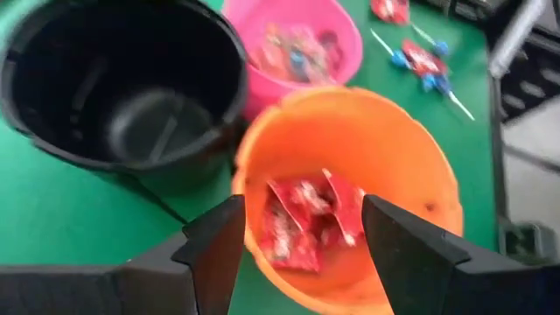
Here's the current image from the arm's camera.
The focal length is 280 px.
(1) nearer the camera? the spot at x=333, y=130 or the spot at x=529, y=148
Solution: the spot at x=333, y=130
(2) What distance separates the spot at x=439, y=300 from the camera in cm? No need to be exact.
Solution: about 6cm
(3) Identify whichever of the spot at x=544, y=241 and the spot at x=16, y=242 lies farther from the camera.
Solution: the spot at x=544, y=241
